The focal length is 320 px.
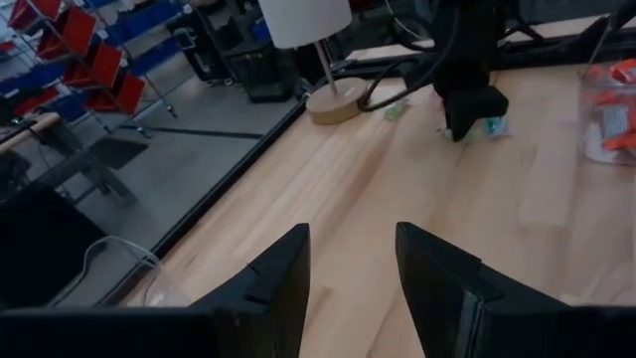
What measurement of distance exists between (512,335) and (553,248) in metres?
0.339

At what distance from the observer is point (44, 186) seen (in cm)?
198.3

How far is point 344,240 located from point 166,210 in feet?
7.225

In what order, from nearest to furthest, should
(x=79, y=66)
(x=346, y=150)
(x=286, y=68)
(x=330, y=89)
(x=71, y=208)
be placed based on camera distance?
(x=346, y=150)
(x=330, y=89)
(x=71, y=208)
(x=286, y=68)
(x=79, y=66)

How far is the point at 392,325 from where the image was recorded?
12.56 inches

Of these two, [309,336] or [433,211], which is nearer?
[309,336]

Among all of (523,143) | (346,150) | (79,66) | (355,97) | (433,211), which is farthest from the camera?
(79,66)

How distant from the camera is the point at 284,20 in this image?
55.3cm

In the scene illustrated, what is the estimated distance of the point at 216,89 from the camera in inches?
163.06

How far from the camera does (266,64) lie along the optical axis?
9.411ft

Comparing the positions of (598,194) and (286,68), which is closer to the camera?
(598,194)

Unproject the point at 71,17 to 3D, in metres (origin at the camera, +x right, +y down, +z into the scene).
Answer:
(-2.217, -1.462, 2.834)

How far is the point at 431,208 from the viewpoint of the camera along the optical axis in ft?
1.349

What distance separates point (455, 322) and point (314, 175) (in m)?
0.492

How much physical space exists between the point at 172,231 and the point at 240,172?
0.168 meters

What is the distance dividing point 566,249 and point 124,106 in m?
3.879

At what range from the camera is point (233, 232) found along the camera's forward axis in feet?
1.710

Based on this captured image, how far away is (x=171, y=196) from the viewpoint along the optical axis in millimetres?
2436

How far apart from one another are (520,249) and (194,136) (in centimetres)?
325.7

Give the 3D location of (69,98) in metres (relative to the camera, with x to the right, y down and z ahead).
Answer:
(-2.864, -0.944, 3.631)

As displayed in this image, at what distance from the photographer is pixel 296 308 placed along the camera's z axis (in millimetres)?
79

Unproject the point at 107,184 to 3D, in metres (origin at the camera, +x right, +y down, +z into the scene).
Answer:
(-1.692, 0.022, 2.544)

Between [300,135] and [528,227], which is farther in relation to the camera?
[300,135]
